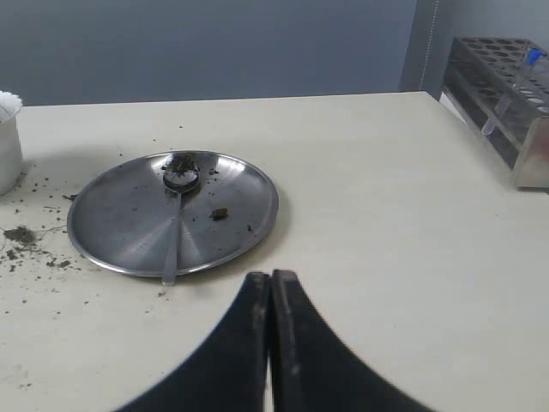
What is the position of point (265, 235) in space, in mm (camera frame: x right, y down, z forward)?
(-7, 44, 396)

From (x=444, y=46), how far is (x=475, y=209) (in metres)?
0.55

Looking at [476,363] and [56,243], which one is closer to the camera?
[476,363]

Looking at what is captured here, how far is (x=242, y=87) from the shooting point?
0.93 meters

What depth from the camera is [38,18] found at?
2.570 ft

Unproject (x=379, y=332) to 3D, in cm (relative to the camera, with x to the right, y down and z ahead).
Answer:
(8.1, 11.0, 32.5)

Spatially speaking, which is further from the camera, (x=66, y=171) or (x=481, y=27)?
(x=481, y=27)

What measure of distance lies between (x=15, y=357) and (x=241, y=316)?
0.29 metres

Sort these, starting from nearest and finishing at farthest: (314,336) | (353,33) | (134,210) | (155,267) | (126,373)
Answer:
(314,336) < (126,373) < (155,267) < (134,210) < (353,33)

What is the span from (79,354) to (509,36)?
760 millimetres

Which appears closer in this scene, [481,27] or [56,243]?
[56,243]

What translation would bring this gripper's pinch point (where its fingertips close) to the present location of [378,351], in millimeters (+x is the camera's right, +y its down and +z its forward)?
(78, 87, 192)

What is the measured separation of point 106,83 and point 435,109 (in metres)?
0.63

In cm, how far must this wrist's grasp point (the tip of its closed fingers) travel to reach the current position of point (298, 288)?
1.9

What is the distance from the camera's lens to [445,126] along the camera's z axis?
61.1cm

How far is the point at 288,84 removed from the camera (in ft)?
3.10

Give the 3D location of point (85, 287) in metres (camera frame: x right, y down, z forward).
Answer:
(-0.158, 0.083, 0.358)

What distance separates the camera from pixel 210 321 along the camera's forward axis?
0.33m

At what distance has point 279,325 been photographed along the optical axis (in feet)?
0.29

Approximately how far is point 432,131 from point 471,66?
3.97 inches

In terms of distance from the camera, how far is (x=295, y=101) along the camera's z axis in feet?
2.24

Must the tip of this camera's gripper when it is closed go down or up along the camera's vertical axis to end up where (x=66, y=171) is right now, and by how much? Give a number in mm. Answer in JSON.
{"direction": "up", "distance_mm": 53}

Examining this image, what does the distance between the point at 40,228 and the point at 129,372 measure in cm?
19.8

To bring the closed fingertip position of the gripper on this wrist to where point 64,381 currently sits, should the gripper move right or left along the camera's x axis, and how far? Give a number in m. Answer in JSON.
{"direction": "left", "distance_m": 0.141}

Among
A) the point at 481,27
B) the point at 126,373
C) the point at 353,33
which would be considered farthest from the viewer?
the point at 353,33

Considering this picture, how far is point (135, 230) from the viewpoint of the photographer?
0.41 m

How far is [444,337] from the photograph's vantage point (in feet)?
1.06
